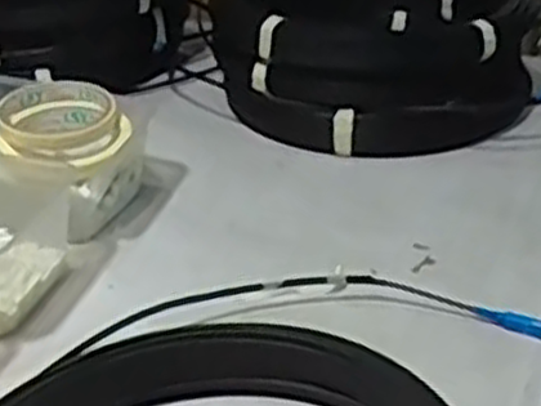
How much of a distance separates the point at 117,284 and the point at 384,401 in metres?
0.238

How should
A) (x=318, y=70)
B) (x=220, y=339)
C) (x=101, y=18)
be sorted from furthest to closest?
(x=101, y=18) → (x=318, y=70) → (x=220, y=339)

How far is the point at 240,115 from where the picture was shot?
872mm

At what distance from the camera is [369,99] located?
2.610 feet

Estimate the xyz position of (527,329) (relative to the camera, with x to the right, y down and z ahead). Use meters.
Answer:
(0.158, 0.078, 0.595)

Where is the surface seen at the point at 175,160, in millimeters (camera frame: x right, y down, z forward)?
(-80, -36, 825)

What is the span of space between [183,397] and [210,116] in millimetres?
364

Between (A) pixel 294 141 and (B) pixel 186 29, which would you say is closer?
(A) pixel 294 141

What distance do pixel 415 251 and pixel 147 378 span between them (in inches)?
8.67

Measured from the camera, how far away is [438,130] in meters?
0.796

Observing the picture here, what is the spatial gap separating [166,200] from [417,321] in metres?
0.245

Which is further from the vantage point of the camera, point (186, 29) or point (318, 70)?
point (186, 29)

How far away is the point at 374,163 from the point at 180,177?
159mm

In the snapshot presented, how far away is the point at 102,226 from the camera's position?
2.392 ft

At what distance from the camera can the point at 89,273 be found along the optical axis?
69.5cm

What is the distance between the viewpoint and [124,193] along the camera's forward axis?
75.3cm

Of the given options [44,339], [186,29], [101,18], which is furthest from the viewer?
[186,29]

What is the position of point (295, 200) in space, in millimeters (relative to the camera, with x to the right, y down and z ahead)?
(20, -2, 756)

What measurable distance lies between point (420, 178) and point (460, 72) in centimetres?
9.7

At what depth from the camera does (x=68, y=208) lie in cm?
69.7

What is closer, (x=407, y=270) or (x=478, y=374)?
(x=478, y=374)

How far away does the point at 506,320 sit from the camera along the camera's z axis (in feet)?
1.977

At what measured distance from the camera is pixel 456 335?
0.606 meters
